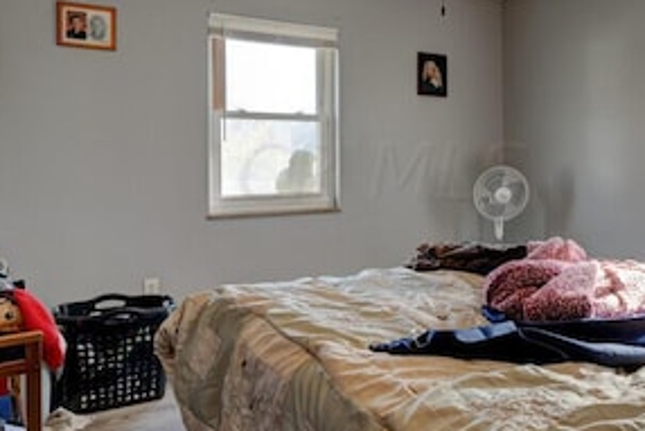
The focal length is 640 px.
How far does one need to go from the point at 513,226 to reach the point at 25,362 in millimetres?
3384

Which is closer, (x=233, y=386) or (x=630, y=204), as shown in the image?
(x=233, y=386)

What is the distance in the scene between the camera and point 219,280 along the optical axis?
3750 millimetres

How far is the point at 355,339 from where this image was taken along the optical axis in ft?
5.12

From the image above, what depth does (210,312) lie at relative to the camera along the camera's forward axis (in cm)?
201

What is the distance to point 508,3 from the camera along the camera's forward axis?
465 cm

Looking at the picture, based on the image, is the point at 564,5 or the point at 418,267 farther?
the point at 564,5

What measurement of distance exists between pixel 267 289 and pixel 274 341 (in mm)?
494

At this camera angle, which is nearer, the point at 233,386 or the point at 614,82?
the point at 233,386

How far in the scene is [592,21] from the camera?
3.97 m

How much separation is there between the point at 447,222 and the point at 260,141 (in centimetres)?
152

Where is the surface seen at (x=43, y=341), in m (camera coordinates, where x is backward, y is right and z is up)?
(-2.25, -0.91, -0.41)

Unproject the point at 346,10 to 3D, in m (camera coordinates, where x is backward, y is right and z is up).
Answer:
(-4.03, 0.17, 1.33)

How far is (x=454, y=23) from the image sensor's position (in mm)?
4494

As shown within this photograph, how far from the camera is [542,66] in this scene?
438 centimetres

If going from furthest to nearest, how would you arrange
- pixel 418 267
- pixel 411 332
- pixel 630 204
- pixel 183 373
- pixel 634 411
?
pixel 630 204 > pixel 418 267 > pixel 183 373 > pixel 411 332 > pixel 634 411

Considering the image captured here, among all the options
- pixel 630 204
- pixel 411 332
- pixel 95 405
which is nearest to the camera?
pixel 411 332

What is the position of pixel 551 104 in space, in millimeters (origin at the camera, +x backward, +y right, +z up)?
(-4327, 1625, 784)

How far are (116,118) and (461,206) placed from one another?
2.43m

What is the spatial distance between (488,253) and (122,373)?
70.0 inches

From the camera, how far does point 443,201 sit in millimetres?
4504

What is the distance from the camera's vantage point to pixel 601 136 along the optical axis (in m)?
3.97

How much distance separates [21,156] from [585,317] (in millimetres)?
2739
